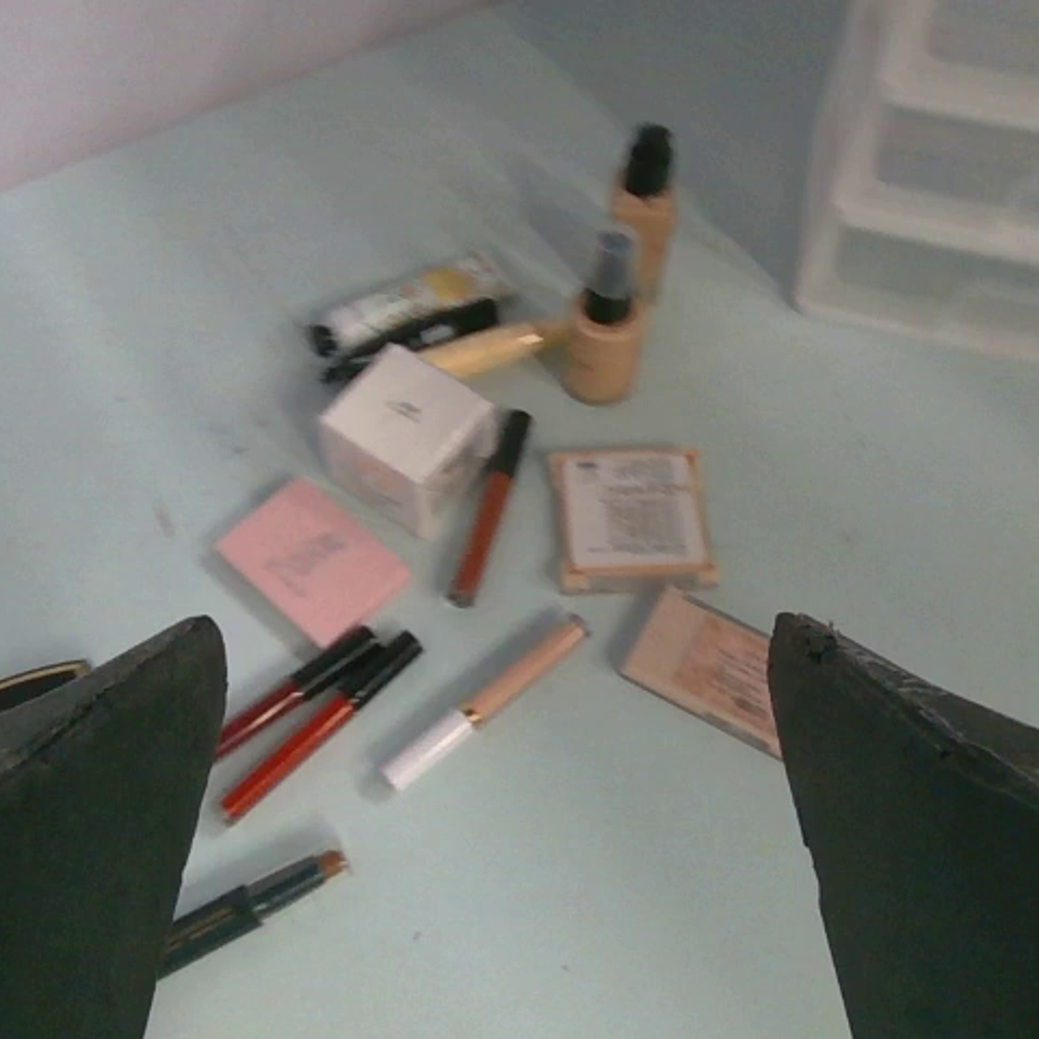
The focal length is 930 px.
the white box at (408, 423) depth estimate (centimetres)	40.5
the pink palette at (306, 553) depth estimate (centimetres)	41.4
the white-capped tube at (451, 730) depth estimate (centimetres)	37.1
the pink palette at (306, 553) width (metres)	0.051
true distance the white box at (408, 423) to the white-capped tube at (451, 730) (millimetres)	132
